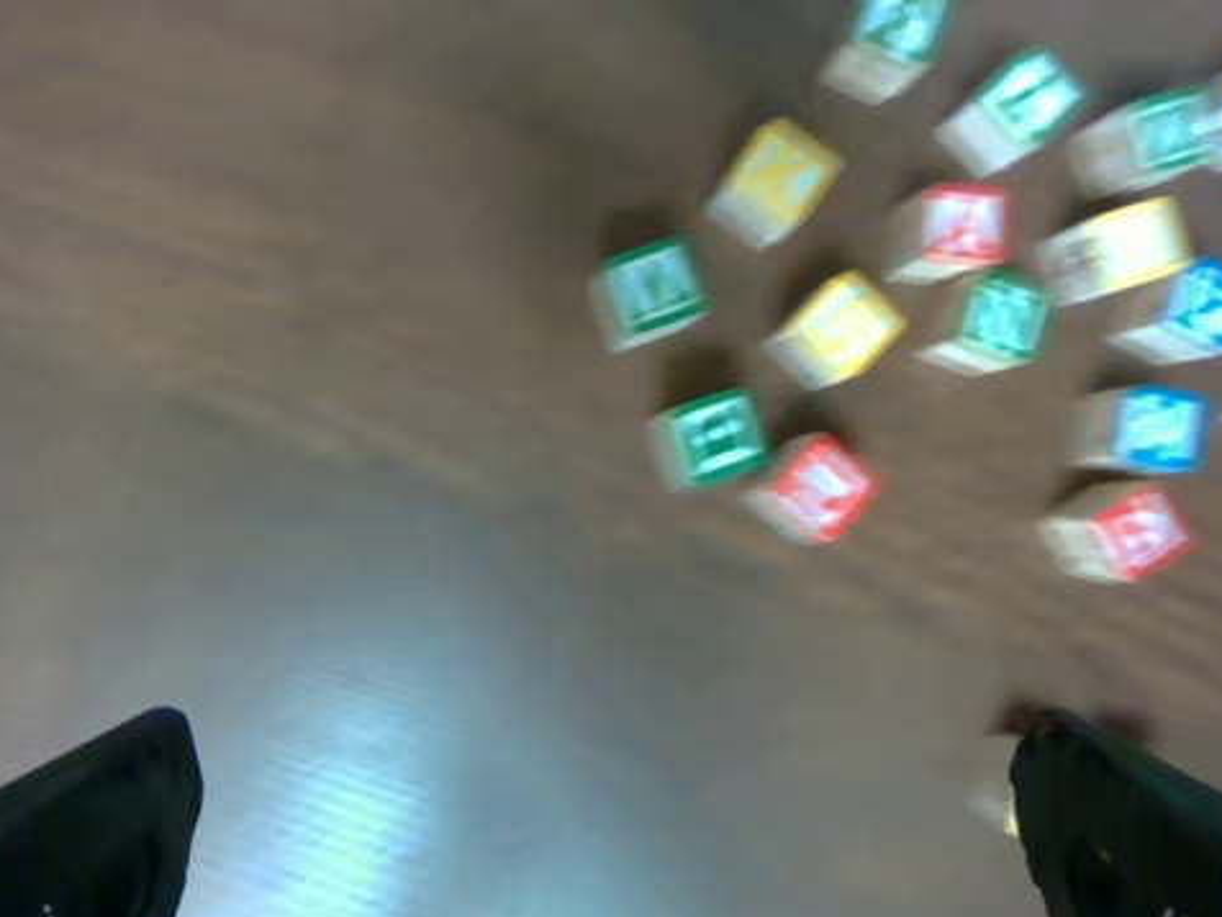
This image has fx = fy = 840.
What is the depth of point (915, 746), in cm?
34.3
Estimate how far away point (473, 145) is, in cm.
33.1
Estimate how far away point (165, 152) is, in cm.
32.1
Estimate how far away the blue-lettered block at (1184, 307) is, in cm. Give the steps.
Physical size ≈ 3.5 cm
Opposite edges: (1180, 274), (1192, 358)
Size in pixels = √((1192 − 1180)² + (358 − 274)²) = 85 px
Depth = focal length × physical size / size in pixels = 840 × 3.5 / 85 = 34.6 cm
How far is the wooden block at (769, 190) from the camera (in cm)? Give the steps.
Physical size ≈ 4.6 cm
Opposite edges: (739, 235), (808, 136)
Size in pixels = √((808 − 739)² + (235 − 136)²) = 121 px
Depth = focal length × physical size / size in pixels = 840 × 4.6 / 121 = 31.9 cm
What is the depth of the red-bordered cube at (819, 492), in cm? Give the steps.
Physical size ≈ 3.5 cm
Opposite edges: (779, 461), (853, 520)
Size in pixels = √((853 − 779)² + (520 − 461)²) = 95 px
Depth = focal length × physical size / size in pixels = 840 × 3.5 / 95 = 30.9 cm
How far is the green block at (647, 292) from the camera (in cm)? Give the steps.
Physical size ≈ 3.3 cm
Opposite edges: (633, 250), (662, 335)
Size in pixels = √((662 − 633)² + (335 − 250)²) = 90 px
Depth = focal length × physical size / size in pixels = 840 × 3.3 / 90 = 30.8 cm
